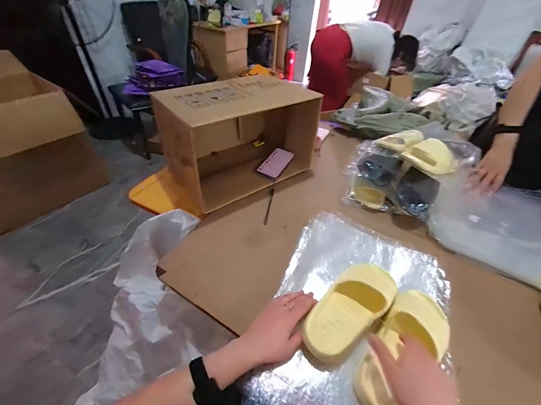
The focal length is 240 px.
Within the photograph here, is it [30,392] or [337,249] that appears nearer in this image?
[337,249]

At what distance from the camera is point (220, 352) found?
0.40 metres

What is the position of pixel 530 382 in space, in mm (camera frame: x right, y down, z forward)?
(527, 364, 484)

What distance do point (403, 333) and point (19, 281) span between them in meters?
1.72

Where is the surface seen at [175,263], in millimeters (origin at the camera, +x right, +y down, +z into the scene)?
(-215, 139, 540)

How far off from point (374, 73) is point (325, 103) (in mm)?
476

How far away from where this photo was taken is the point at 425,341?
1.326 feet

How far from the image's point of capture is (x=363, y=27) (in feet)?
6.21

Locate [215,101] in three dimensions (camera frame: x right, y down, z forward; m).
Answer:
(-0.144, -0.268, 0.634)

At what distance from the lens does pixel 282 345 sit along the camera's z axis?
41.6 cm

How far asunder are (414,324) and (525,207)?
0.71 metres

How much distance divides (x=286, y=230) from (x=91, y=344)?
1067 millimetres

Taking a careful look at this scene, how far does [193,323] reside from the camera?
585 mm

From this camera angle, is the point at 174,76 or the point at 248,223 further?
the point at 174,76

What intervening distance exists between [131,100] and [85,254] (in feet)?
3.43

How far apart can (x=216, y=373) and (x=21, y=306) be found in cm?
128.3

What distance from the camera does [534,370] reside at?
0.49 m

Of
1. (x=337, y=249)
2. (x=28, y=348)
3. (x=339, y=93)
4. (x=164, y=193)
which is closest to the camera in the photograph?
(x=337, y=249)

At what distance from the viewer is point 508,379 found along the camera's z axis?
1.650ft

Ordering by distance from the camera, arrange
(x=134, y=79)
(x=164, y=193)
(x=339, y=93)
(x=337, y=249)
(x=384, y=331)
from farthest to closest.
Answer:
(x=339, y=93), (x=134, y=79), (x=164, y=193), (x=337, y=249), (x=384, y=331)

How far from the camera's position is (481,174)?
0.88 metres

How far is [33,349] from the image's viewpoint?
1.01 m

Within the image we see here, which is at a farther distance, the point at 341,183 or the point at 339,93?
the point at 339,93
